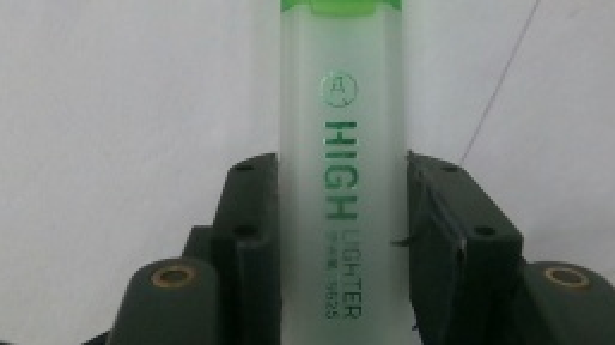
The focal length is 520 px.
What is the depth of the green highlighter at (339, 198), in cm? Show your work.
True span ≈ 2.3 cm
Edge pixels: (278, 198), (405, 198)
Span in the image = 405 - 278 = 127 px
Depth = focal length * true span / span in the image = 520 * 2.3 / 127 = 9.4 cm
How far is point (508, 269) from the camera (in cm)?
7.8
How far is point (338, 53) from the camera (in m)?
0.090
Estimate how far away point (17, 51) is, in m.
0.119
